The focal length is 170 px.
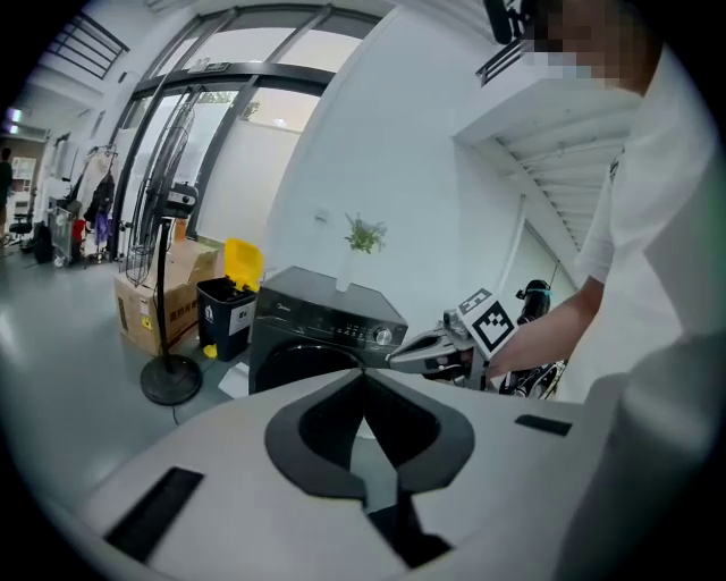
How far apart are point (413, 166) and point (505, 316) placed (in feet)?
4.769

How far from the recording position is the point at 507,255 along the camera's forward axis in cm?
157.2

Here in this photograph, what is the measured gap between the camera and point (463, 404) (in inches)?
2.40

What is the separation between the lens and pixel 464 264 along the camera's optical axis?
148.9 centimetres

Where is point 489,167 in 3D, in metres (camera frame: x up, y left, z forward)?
(1.224, -1.277, 1.284)

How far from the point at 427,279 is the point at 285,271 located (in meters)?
1.147

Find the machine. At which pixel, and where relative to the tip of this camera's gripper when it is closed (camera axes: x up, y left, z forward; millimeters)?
(322, 330), offset (-101, 154, 490)

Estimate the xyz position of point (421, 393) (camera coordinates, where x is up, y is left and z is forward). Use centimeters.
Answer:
(-5.3, -2.9, 7.5)

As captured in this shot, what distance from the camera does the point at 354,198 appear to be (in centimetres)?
120.5

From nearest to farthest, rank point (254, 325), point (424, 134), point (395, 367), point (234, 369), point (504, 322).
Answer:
point (504, 322) < point (395, 367) < point (254, 325) < point (234, 369) < point (424, 134)

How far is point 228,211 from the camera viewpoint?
1.279 metres

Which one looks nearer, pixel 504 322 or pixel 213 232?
pixel 504 322

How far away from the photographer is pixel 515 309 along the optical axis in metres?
1.832

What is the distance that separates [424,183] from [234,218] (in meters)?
1.709

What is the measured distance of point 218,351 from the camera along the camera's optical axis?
994 mm

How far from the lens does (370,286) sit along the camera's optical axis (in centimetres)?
138.5

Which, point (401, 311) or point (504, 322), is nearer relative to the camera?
point (504, 322)

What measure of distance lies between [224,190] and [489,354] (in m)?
2.086
